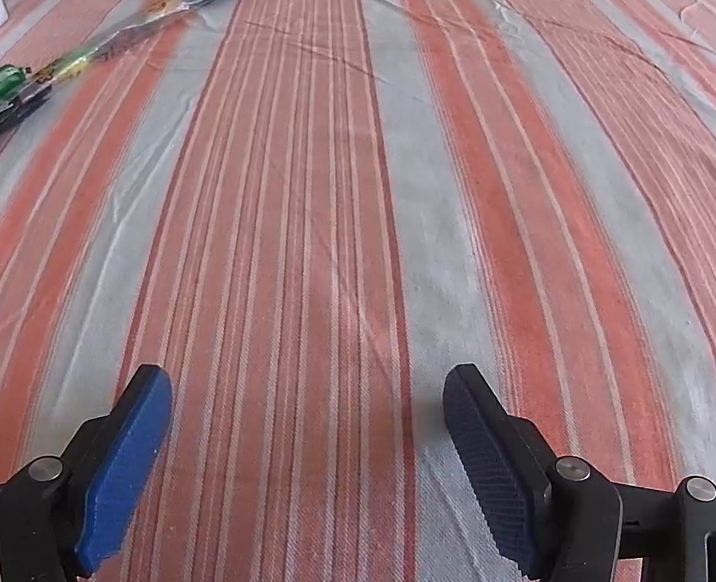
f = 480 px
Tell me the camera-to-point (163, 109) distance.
20 cm
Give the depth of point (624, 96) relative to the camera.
21 cm
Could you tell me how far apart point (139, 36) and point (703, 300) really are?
31 cm
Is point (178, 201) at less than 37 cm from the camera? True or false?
true
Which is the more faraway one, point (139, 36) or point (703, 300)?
point (139, 36)
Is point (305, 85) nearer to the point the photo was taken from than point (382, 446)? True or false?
false
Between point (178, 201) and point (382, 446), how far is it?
11 cm
